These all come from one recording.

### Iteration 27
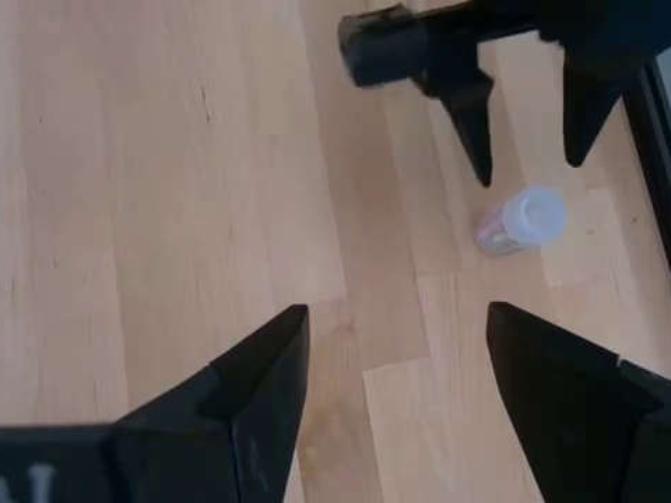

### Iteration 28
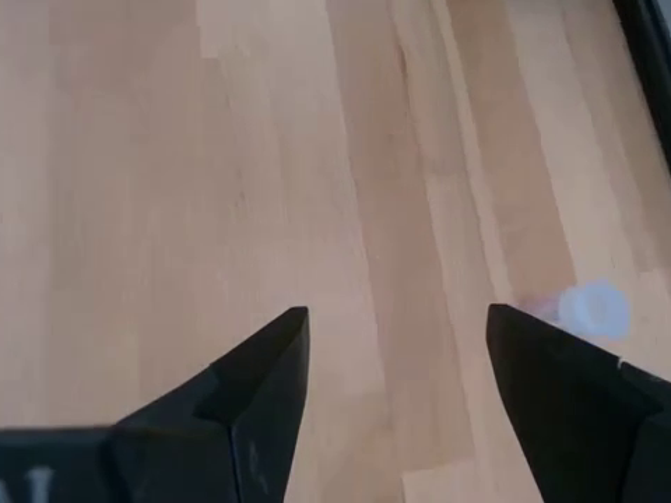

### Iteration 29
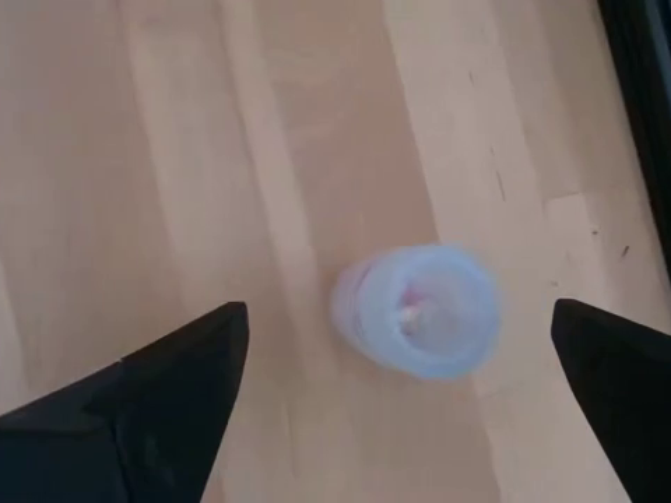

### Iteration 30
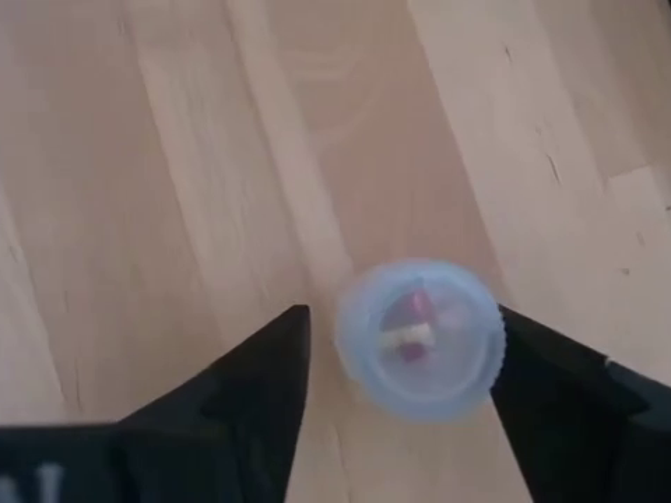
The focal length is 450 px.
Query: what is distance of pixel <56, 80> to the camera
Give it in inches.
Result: 5.9 in
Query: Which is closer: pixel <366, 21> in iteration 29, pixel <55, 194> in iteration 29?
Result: Pixel <55, 194> in iteration 29
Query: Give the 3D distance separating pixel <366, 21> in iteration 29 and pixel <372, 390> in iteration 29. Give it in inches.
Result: 5.5 in
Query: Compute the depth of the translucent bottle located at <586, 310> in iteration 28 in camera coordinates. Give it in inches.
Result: 9.2 in
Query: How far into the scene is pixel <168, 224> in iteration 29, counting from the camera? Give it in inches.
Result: 6.1 in
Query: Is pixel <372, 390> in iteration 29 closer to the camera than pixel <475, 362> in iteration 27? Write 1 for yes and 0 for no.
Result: 1
